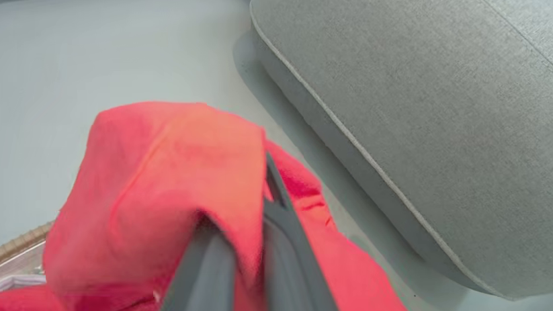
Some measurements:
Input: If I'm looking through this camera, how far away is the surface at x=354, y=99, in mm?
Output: 442
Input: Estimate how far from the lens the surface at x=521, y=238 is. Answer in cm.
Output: 38
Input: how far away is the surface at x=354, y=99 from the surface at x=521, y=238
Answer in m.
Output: 0.24
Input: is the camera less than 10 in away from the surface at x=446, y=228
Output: Nope
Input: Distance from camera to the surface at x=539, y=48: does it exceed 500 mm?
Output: Nope
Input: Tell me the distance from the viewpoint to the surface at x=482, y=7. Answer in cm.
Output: 34
